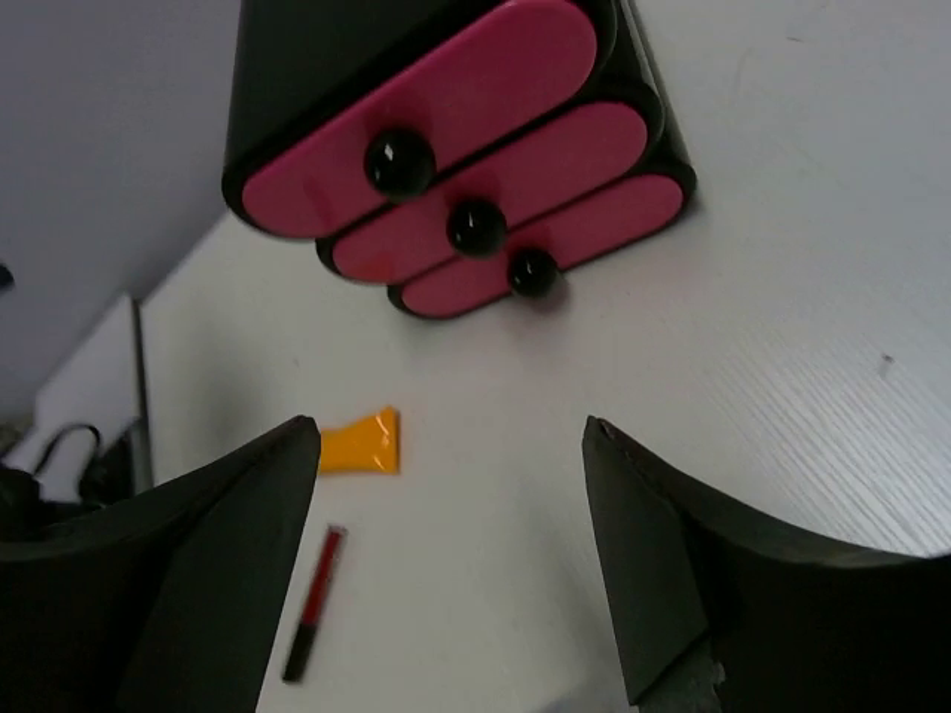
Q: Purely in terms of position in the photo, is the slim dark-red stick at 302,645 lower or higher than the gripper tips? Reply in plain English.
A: In the photo, the slim dark-red stick at 302,645 appears lower than the gripper tips.
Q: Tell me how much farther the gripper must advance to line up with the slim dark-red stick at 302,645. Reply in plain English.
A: Counting only the direction the gripper points, the slim dark-red stick at 302,645 is ahead of the jaw tips by 16 millimeters.
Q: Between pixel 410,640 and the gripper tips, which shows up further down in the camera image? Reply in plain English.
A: In the camera image, pixel 410,640 appears further down.
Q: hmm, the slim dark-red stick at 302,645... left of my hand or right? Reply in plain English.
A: Aligning the TCP with the slim dark-red stick at 302,645 requires a shift to the left.
